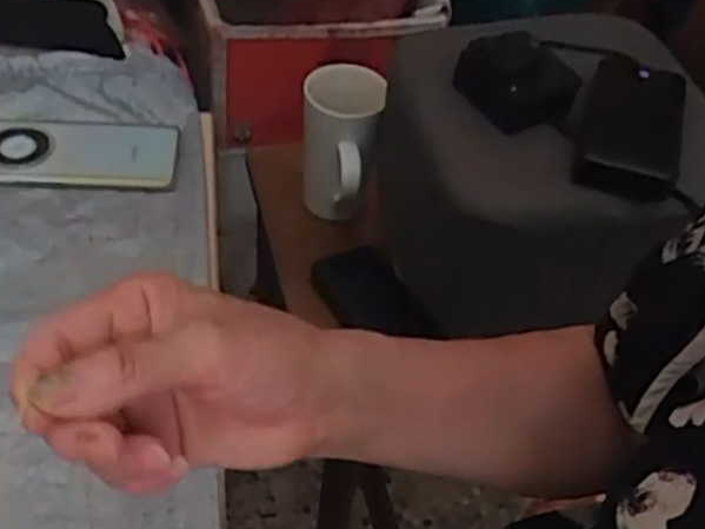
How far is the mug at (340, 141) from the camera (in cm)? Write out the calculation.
Opposite edges: (344, 63), (344, 220)
Physical size: about 16.0 cm
Size in pixels = 220 - 63 = 157 px
Focal length: about 850 px
Distance = focal length * physical size / size in pixels = 850 * 16.0 / 157 = 86.6 cm
